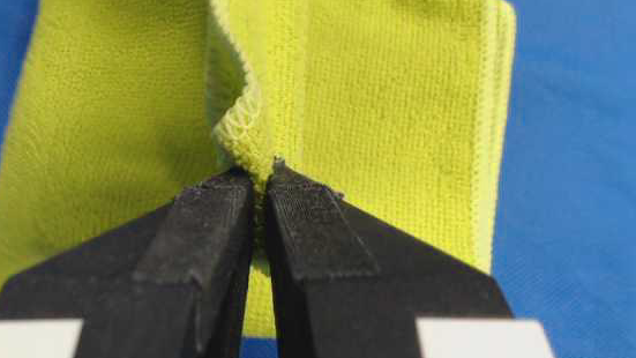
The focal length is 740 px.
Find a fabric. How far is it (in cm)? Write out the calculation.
Position in the image: (354, 71)
Edge pixels: (17, 91), (507, 91)
Apparent size = 507 - 17 = 490 px
Real size ≈ 13.0 cm
Distance from the camera = focal length * real size / apparent size = 740 * 13.0 / 490 = 19.6 cm
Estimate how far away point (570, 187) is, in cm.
20.6
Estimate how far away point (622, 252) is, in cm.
20.0
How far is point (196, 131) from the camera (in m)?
0.184
